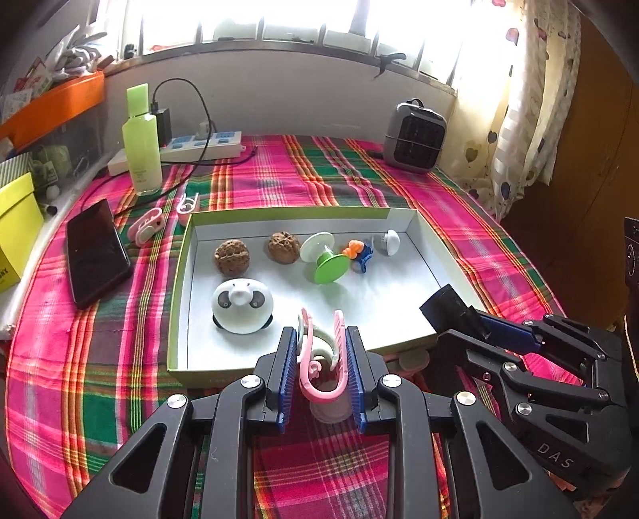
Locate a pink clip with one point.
(x=319, y=371)

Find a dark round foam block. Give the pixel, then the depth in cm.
I can't find the dark round foam block in this picture.

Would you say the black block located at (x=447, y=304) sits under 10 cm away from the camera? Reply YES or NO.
NO

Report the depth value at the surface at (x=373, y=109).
around 52.6 cm

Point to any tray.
(x=179, y=279)

